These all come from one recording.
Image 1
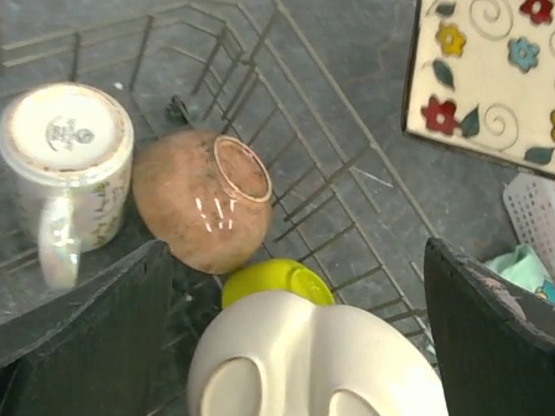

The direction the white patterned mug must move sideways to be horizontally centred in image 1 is right.
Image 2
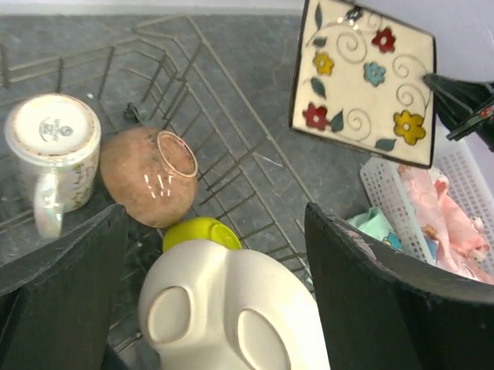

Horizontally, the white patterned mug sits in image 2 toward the left.
